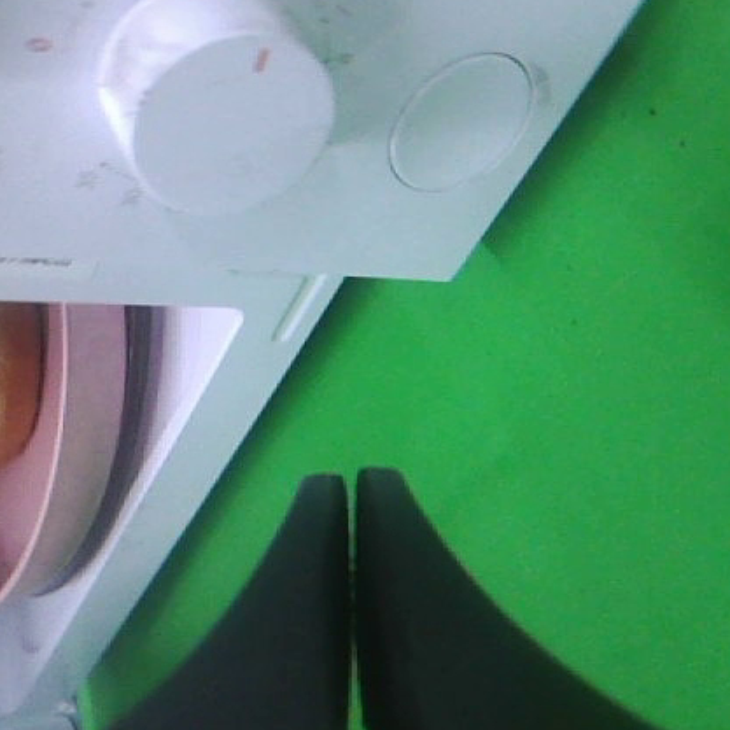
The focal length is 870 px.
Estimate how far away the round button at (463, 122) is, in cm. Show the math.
Physical size ≈ 3.3 cm
Opposite edges: (403, 183), (521, 65)
Size in the image = √((521 - 403)² + (183 - 65)²) = 167 px
Distance = focal length × physical size / size in the image = 870 × 3.3 / 167 = 17.2 cm
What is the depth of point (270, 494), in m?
0.318
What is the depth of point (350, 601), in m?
0.093
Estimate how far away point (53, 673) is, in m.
0.383
